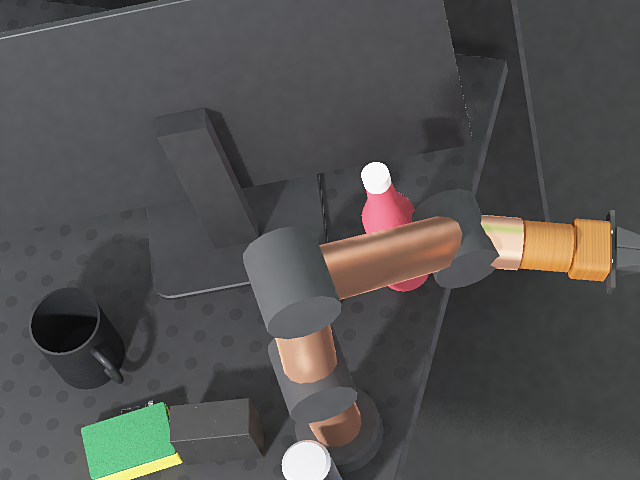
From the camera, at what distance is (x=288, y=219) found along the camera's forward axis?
2157mm

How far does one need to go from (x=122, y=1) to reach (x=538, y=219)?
0.708m

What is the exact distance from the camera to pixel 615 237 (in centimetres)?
193.4

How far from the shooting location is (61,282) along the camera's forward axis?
2.187 metres

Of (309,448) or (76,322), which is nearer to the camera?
(309,448)

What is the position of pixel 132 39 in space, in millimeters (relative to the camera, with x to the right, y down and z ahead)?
(-191, -205, 1804)

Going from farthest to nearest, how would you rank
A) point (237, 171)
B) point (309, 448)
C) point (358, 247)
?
point (237, 171) → point (309, 448) → point (358, 247)

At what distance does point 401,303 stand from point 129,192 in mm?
346

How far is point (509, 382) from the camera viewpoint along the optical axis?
8.752 ft

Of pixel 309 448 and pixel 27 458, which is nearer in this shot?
pixel 309 448

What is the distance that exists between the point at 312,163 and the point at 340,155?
3.5cm

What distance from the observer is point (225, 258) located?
7.047 ft

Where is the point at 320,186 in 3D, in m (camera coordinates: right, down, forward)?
(0.001, -0.066, 2.175)

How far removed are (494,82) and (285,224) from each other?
0.319 m

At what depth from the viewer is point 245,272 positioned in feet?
7.001

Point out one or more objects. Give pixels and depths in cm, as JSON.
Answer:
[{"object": "mug", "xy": [69, 331], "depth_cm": 214.2}, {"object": "monitor", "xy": [217, 118], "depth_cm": 195.0}]

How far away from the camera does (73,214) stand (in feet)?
6.884

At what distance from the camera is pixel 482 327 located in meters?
2.717
